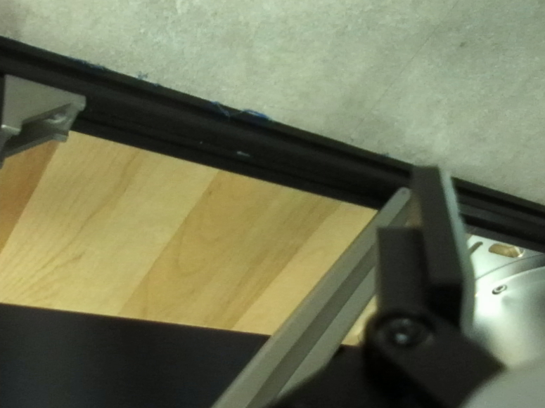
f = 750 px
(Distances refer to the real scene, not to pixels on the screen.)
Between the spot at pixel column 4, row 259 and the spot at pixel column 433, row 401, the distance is 321 millimeters.
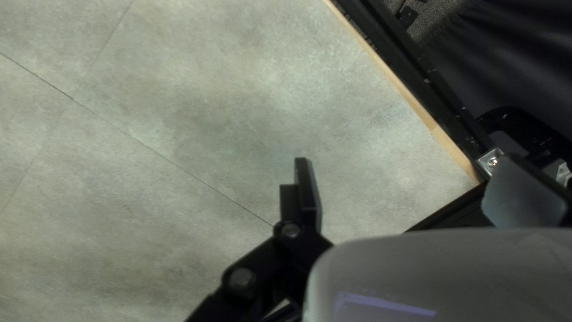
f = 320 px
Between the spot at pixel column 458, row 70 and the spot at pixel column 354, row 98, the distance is 866 millimeters.
